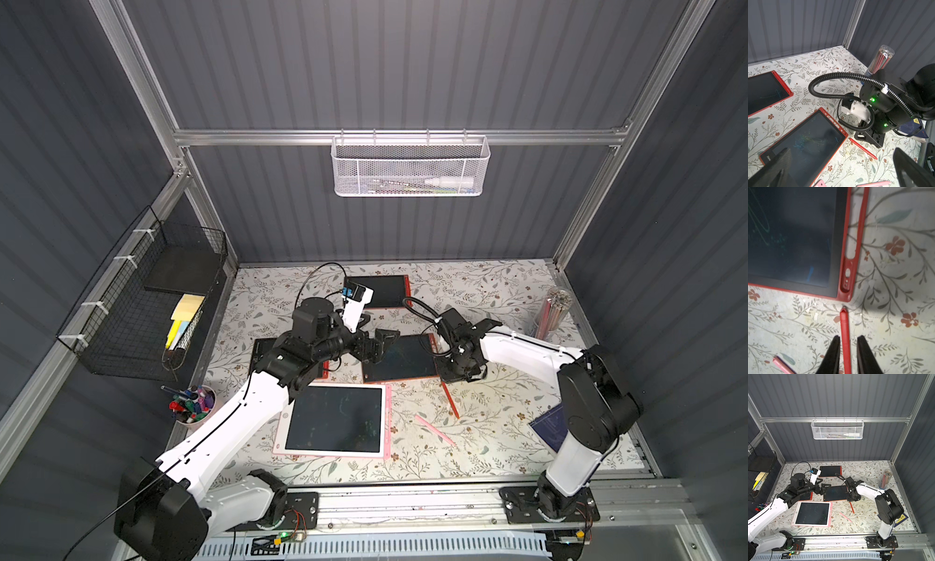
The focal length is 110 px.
1. Along the approach direction, how far must the gripper still advance to reach the red stylus at pixel (845, 336)?
2.3 cm
